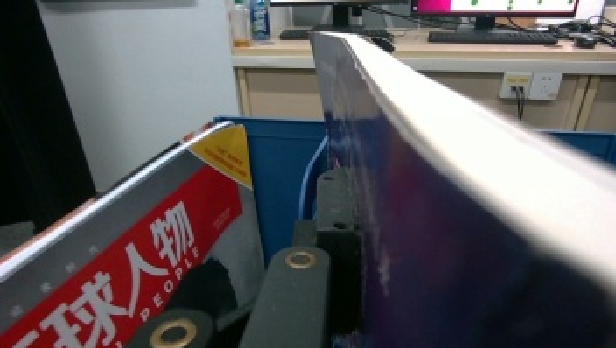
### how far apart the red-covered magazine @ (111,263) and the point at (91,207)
0.025 metres

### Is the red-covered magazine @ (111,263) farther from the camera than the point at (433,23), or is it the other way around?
the point at (433,23)

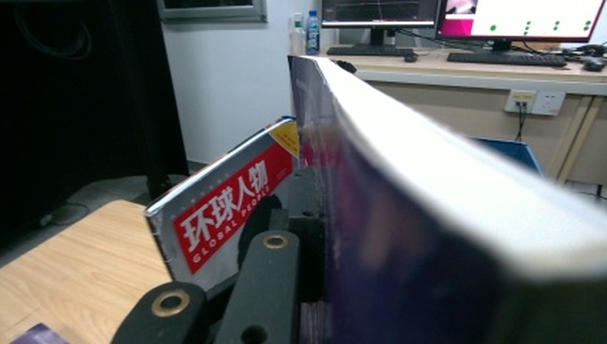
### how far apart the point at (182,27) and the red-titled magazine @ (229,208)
1.638 metres

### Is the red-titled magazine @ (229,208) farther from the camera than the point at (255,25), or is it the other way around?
the point at (255,25)

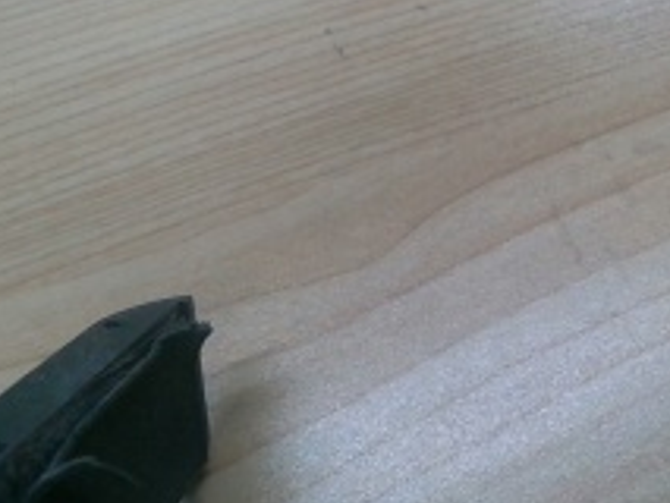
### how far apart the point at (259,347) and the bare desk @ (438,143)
0.048 metres

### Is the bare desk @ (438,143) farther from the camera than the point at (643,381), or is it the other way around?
the bare desk @ (438,143)

